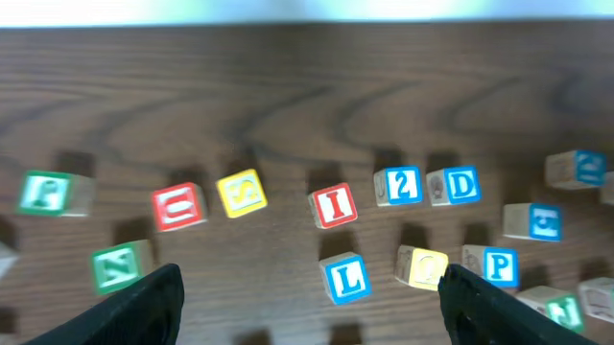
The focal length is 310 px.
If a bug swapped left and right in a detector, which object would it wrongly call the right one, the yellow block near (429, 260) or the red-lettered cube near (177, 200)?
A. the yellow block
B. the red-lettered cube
B
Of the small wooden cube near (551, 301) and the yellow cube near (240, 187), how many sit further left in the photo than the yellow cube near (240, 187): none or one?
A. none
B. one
A
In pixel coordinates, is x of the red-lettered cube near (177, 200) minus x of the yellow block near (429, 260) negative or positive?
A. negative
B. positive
A
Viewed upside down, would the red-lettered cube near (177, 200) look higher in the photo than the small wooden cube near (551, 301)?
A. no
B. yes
A
